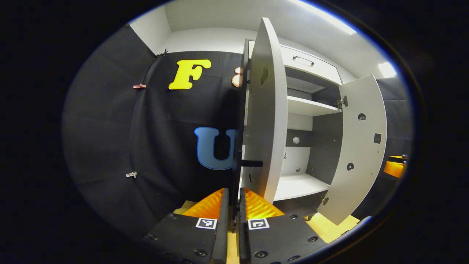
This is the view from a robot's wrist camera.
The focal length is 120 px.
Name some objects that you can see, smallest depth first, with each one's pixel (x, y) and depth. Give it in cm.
yellow letter F: [181, 81], 70.4 cm
blue letter U: [206, 136], 73.7 cm

